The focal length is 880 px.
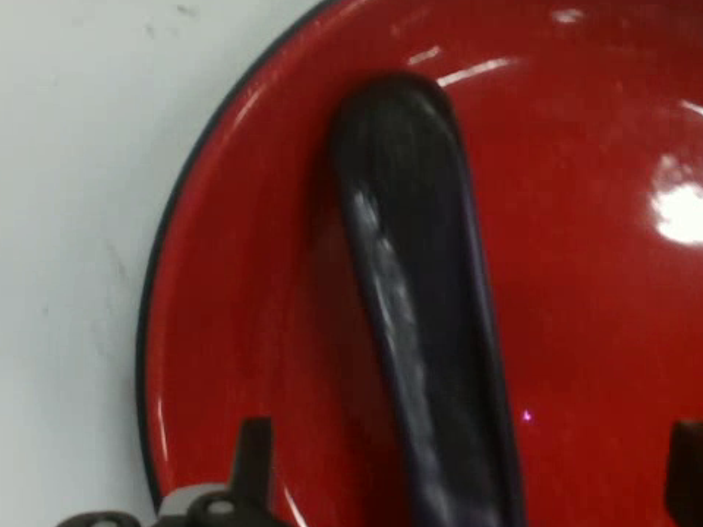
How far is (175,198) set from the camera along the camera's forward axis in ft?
0.835

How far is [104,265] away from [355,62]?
0.101 meters

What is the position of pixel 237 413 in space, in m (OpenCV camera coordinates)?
(-0.034, 0.045, 0.264)

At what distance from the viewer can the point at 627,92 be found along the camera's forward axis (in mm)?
272

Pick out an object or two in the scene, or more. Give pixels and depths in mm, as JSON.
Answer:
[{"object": "eggplant", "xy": [426, 360], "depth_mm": 248}]

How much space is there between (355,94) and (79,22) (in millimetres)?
100

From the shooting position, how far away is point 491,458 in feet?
0.800

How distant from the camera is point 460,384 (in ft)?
0.810

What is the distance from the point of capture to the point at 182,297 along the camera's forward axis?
0.256m

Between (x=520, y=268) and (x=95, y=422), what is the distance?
13.7 cm

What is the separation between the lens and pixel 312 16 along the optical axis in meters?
0.253

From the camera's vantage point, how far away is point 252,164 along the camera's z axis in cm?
26.1

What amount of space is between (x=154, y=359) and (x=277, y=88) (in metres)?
0.086

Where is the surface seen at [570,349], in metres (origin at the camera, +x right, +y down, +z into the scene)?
(0.063, 0.025, 0.259)

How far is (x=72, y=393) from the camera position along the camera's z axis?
27.2cm
